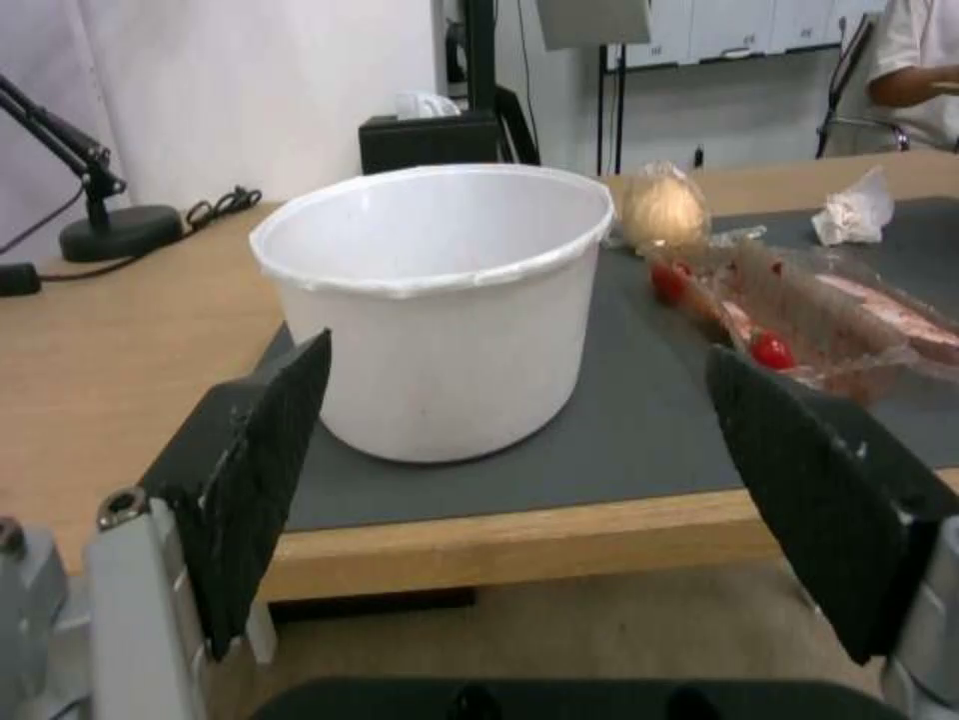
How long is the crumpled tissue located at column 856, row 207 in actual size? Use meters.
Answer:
0.089 m
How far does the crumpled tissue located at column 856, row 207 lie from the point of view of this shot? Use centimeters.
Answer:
50.0 cm
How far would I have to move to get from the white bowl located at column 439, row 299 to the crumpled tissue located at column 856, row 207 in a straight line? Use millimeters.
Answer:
499 mm
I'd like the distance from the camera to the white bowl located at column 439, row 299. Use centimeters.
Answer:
23.6 cm
